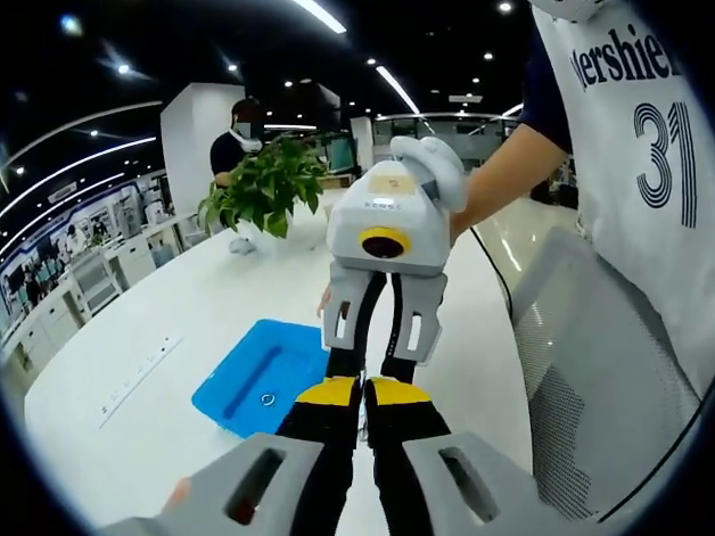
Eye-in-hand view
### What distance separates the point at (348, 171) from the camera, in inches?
roughly 70.2 in

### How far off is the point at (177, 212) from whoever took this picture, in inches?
roughly 106.9 in

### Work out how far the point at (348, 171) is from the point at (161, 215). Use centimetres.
roughly 270.8 cm

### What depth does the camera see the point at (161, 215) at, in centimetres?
roughly 242.3 cm

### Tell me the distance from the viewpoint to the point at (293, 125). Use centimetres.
roughly 442.8 cm

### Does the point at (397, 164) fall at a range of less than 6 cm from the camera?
no

